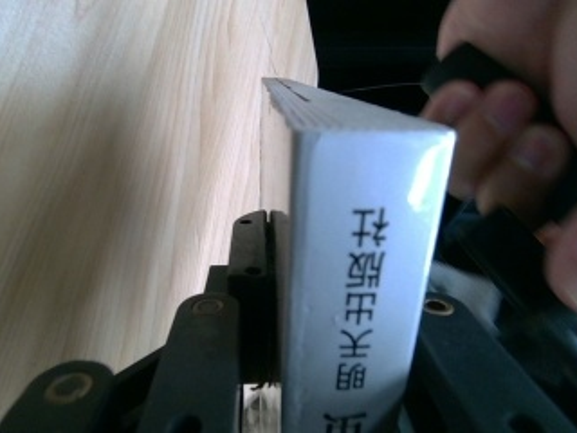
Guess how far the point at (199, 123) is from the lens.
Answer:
The camera is 26.5cm from the point at (199, 123).
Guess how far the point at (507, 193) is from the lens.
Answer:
13.4cm from the camera.
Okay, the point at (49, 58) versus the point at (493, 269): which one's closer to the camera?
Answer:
Pretty sure it's the point at (493, 269).
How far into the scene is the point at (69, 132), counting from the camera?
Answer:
The point at (69, 132) sits about 15.4cm away.
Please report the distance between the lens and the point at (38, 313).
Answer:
It's 14.9cm away.
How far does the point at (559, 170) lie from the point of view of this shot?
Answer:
Its depth is about 12.7cm.
